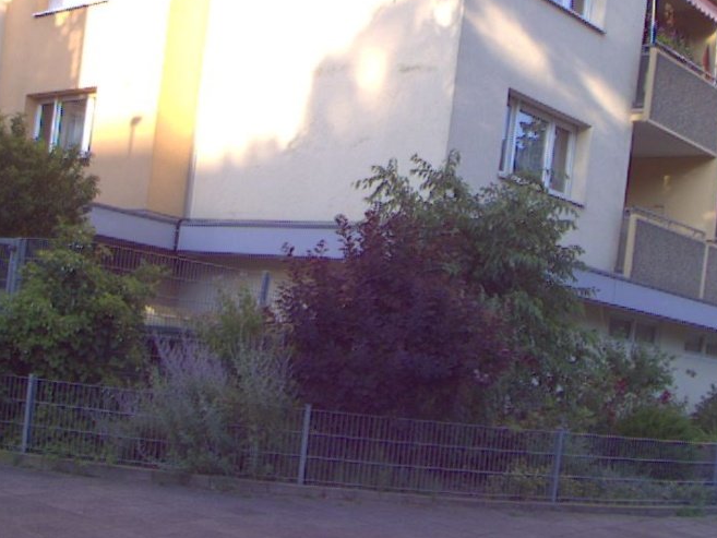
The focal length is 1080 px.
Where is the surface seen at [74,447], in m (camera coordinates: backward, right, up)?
(-9.58, -2.58, -1.57)

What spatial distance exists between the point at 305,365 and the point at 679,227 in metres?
13.4

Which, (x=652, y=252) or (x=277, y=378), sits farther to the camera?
(x=652, y=252)

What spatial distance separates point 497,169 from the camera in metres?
16.0

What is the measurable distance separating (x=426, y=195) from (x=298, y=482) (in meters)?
6.55

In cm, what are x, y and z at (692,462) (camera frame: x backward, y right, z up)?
(-1237, 381, -214)

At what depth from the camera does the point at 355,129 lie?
1637 cm

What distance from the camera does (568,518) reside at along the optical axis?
982 centimetres

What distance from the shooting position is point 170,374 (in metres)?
9.32

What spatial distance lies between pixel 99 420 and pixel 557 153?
1069cm

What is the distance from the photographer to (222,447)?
9.22 metres

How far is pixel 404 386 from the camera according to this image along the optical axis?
9499 mm

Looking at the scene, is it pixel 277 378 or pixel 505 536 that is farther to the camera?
pixel 277 378

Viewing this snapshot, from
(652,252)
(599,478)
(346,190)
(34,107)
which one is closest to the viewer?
(599,478)

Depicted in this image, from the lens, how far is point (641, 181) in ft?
71.2

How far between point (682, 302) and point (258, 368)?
1211 cm

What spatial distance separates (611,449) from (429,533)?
465 centimetres

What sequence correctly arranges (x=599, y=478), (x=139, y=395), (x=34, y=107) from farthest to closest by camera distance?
(x=34, y=107) → (x=599, y=478) → (x=139, y=395)

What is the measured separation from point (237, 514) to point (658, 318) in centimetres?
1319

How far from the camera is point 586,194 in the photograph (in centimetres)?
1796

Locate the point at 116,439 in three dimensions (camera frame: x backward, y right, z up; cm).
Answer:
(-952, -218, -147)

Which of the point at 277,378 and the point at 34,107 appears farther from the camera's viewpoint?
the point at 34,107

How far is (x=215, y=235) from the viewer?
1710cm
